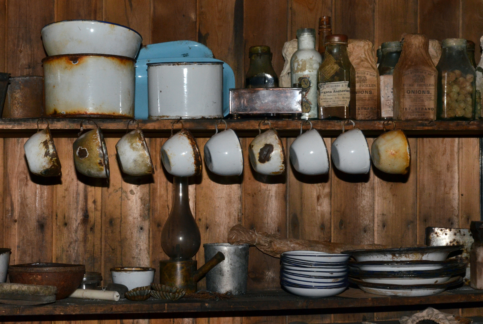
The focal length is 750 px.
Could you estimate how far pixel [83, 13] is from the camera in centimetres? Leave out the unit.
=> 181
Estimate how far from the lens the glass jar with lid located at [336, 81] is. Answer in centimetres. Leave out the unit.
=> 169
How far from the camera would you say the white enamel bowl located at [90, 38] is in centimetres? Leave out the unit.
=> 160
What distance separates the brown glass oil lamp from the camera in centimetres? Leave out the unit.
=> 174
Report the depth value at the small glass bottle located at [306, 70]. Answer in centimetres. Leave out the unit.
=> 172
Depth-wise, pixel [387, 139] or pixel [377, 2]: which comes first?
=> pixel [387, 139]
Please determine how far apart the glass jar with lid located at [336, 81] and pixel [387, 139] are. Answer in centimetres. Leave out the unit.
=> 17
